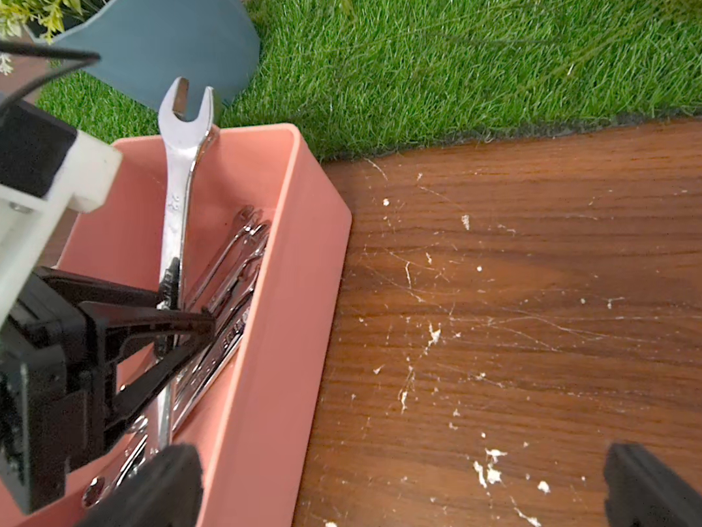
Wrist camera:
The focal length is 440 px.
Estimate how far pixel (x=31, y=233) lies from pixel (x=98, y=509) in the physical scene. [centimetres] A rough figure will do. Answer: 14 centimetres
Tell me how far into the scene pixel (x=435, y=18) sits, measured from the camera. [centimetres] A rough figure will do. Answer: 31 centimetres
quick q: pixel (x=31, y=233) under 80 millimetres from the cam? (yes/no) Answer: No
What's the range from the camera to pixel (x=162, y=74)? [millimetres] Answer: 326 millimetres
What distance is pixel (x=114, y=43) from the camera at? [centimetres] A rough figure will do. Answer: 29 centimetres
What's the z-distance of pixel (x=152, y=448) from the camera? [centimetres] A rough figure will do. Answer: 30 centimetres
